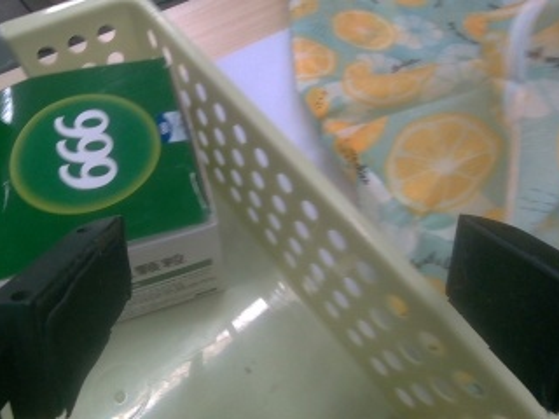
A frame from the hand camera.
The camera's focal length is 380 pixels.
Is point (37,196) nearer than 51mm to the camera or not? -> No
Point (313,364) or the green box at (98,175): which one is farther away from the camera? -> Point (313,364) is deeper.
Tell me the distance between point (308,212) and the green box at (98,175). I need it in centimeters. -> roughly 7.8cm
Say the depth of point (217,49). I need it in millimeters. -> 308mm.
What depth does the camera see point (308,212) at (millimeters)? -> Around 148mm.
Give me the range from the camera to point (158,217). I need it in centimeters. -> I'd estimate 12.6cm.
